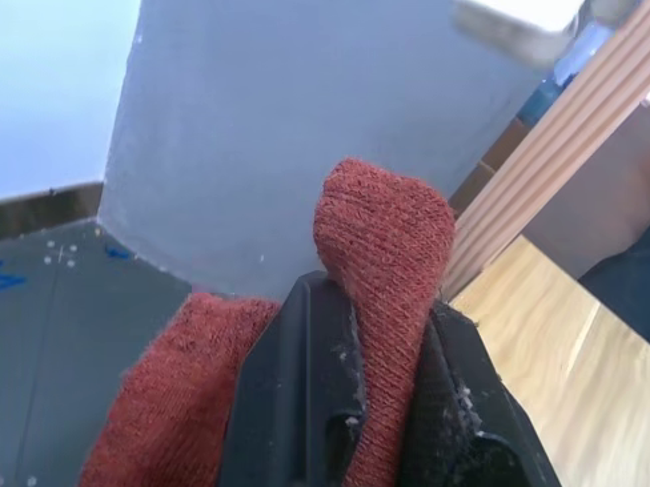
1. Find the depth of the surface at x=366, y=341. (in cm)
Its depth is about 7.4 centimeters.
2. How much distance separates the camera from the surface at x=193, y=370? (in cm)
8.9 centimeters or so.
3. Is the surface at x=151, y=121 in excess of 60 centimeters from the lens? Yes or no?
Yes
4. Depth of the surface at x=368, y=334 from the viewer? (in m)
Its depth is about 0.074 meters.
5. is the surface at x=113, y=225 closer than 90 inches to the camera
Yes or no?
Yes
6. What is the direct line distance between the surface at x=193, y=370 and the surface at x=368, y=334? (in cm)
It comes to 3.3 centimeters.
